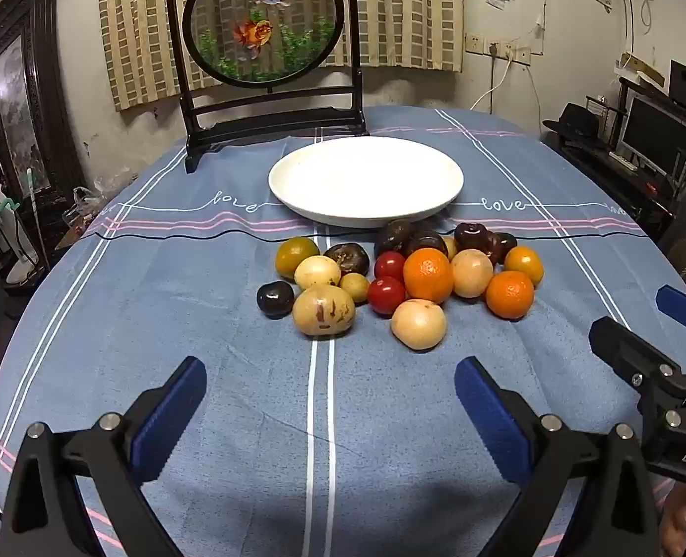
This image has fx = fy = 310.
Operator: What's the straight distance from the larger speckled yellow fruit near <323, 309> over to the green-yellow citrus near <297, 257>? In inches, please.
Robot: 2.9
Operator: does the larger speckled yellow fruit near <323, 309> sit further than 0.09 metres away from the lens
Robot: Yes
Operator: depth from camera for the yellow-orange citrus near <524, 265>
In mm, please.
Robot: 250
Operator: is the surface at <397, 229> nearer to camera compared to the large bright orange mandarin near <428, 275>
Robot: No
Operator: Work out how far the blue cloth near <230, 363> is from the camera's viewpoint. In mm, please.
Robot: 215
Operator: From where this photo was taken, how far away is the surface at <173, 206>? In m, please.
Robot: 0.391
